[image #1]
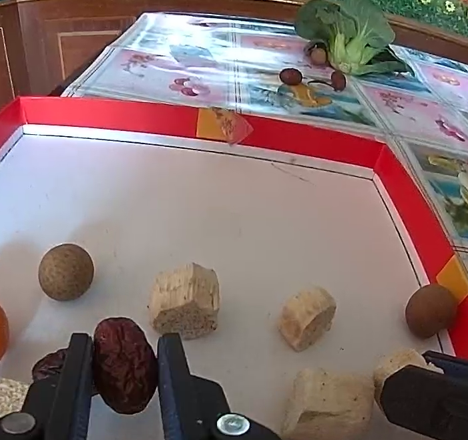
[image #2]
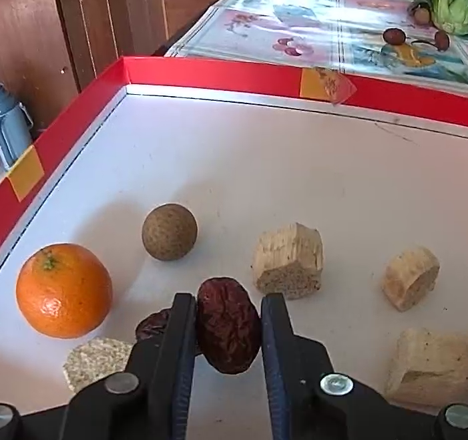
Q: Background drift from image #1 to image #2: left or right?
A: Right
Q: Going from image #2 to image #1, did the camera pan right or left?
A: Right
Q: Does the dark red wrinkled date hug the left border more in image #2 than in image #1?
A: No
